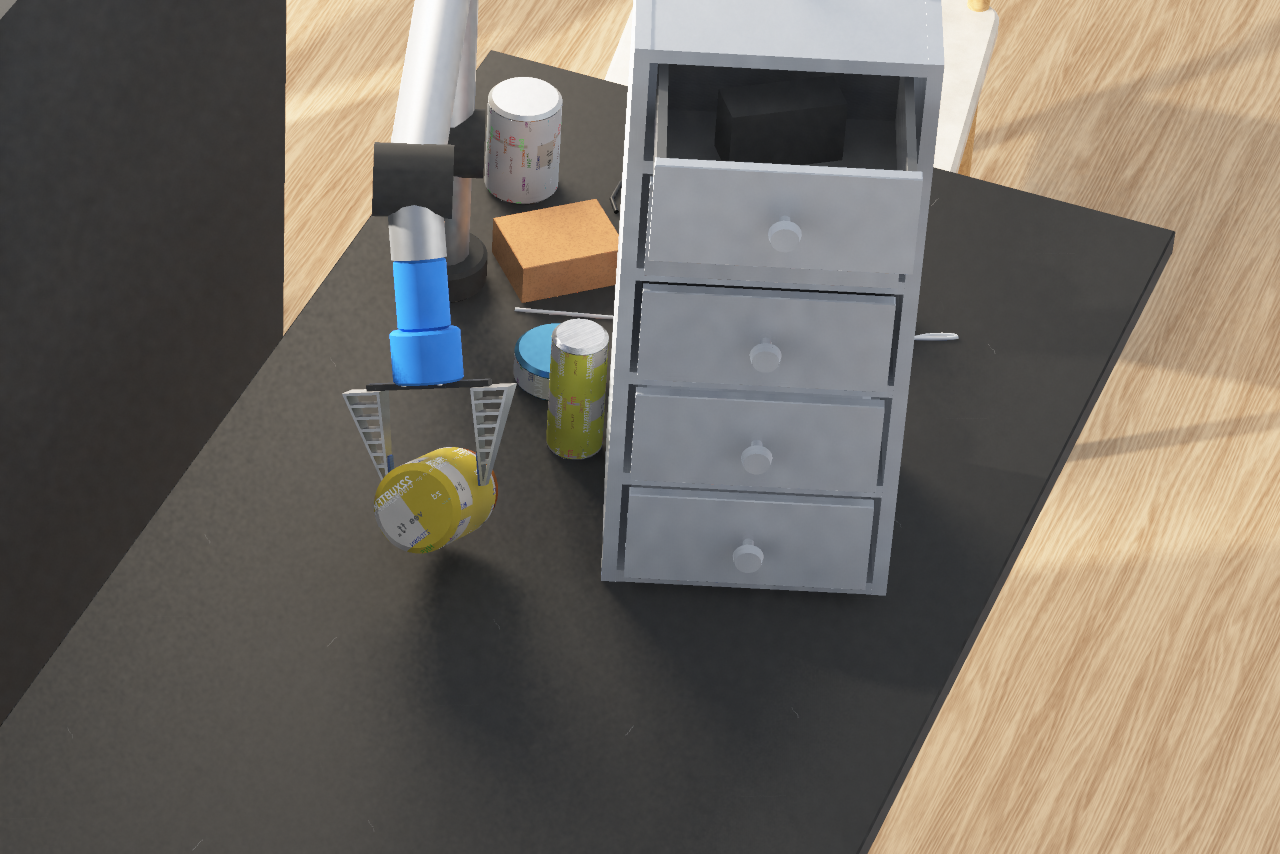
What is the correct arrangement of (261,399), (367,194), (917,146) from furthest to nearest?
(367,194) → (261,399) → (917,146)

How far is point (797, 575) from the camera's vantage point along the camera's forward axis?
458.8 cm

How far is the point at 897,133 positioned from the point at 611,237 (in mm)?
660

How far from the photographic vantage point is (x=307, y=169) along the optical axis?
665.5cm

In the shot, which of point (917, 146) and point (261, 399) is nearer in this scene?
point (917, 146)

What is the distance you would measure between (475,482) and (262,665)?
25.5cm

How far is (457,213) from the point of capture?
487.1 centimetres

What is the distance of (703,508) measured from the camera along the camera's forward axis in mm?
4540

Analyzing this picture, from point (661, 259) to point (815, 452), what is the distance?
0.366 meters

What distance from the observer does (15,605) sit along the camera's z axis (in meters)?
5.052

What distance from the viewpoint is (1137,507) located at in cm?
620.5

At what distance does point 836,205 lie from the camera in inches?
163.79

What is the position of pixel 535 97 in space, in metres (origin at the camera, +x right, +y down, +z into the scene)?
(-0.104, -0.327, 5.004)

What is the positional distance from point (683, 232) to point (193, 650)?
2.143ft

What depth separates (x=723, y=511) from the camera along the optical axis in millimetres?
4541

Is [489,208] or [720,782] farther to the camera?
[489,208]

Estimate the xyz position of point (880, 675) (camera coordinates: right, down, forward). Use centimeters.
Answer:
(21.6, 22.3, 453.1)
